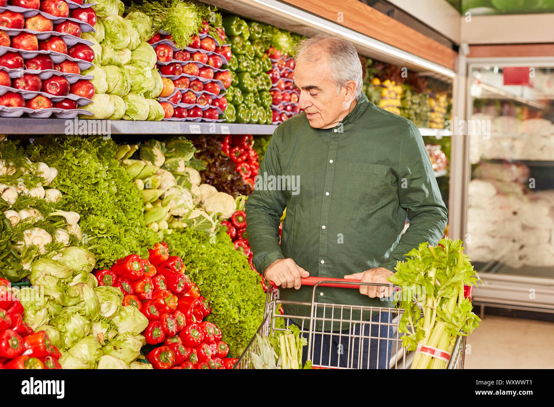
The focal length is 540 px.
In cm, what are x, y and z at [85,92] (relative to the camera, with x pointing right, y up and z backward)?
(-76, 44, -213)

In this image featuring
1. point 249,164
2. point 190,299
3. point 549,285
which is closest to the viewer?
point 190,299

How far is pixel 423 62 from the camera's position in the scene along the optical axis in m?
4.88

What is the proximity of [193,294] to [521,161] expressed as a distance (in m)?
4.74

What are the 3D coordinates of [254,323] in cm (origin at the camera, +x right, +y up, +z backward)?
(-12, -65, -291)

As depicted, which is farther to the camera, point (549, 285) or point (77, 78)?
point (549, 285)

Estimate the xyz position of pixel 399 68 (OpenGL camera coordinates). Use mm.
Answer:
(1311, 1443, -5754)

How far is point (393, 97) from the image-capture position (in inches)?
218

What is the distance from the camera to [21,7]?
1863 mm

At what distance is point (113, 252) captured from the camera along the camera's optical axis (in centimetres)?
249

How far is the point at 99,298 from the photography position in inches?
88.0

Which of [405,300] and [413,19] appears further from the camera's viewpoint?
[413,19]

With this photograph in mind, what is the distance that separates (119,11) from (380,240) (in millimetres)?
1650

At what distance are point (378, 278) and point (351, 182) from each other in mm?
568

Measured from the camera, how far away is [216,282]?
294cm

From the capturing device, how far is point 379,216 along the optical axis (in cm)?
244

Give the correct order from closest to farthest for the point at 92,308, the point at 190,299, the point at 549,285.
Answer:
the point at 92,308
the point at 190,299
the point at 549,285

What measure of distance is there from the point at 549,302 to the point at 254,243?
4.62 m

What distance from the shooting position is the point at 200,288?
2.95 m

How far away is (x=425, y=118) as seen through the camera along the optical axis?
244 inches

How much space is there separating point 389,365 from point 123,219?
1364mm

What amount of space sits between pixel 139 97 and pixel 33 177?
0.62 metres

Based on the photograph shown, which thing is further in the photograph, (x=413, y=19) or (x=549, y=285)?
(x=549, y=285)
